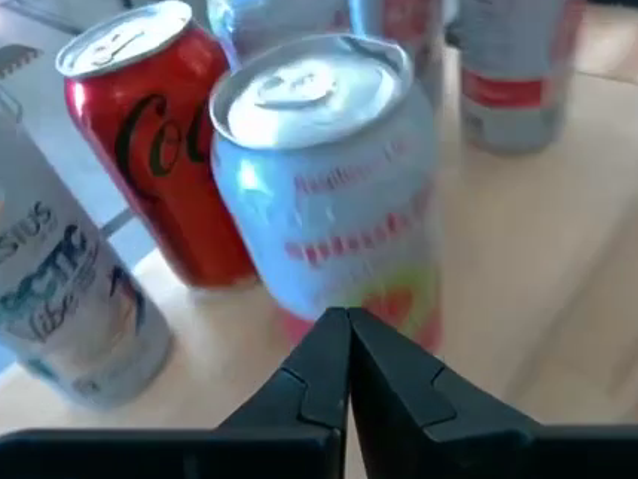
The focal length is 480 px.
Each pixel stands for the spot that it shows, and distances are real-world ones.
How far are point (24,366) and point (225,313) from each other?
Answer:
The straight-line distance between point (24,366) and point (225,313) is 8.9cm.
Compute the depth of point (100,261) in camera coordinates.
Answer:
Point (100,261) has a depth from the camera of 18.2cm.
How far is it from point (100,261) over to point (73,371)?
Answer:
The direct distance between point (100,261) and point (73,371) works out to 4.5cm.
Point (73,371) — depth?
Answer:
Looking through the camera, point (73,371) is about 18.3cm away.
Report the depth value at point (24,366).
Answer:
The picture puts point (24,366) at a depth of 18.2cm.
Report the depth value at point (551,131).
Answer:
The distance between the lens and point (551,131) is 26.3cm.
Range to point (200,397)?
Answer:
The distance between the camera and point (200,397) comes out to 20.9cm.
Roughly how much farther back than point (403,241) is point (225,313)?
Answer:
The camera's distance to point (225,313) is greater than its distance to point (403,241) by 10.6cm.
